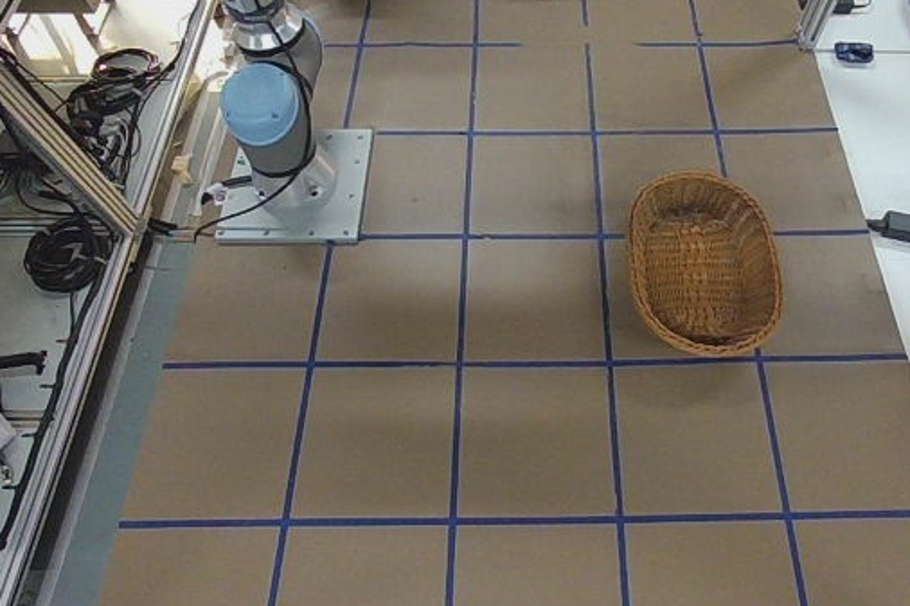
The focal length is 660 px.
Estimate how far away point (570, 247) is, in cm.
117.4
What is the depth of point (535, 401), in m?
1.033
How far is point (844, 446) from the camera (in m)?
0.993
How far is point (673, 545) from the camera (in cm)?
92.9
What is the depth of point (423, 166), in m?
1.263
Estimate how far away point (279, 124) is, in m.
1.031
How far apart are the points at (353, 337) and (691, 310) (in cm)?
55.6
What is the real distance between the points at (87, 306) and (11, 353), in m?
0.208
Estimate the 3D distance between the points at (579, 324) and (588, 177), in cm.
30.9
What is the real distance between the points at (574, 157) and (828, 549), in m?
0.772
